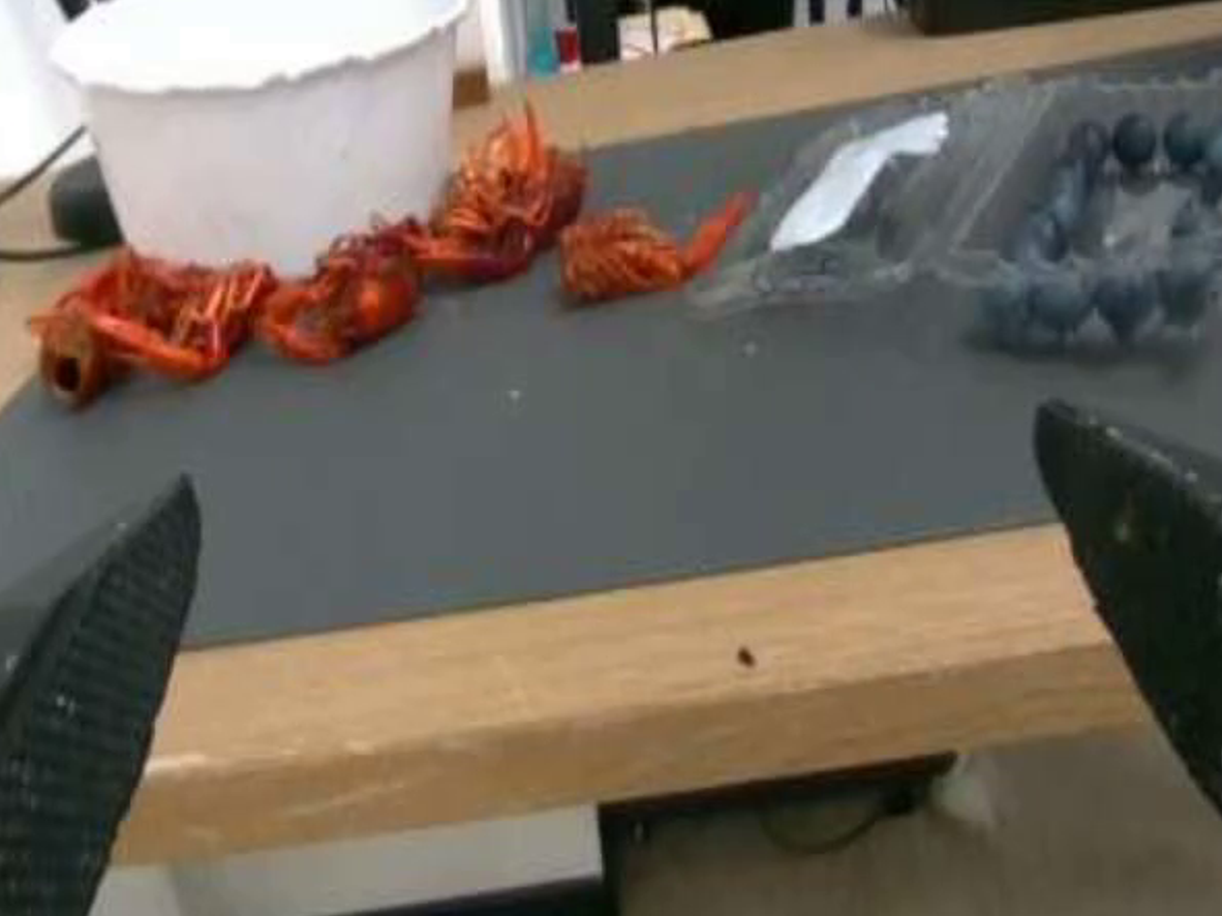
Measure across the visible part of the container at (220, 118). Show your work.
Physical size ≈ 18.3 cm
Edges: (85, 118), (449, 118)
Size in the image = 449 - 85 = 364 px
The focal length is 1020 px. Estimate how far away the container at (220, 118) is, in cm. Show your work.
Distance = focal length * physical size / size in the image = 1020 * 18.3 / 364 = 51.3 cm
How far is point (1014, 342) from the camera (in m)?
0.358
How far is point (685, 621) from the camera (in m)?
0.276
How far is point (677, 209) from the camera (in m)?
0.527
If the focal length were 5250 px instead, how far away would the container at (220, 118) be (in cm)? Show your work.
Distance = focal length * physical size / size in the image = 5250 * 18.3 / 364 = 263.9 cm
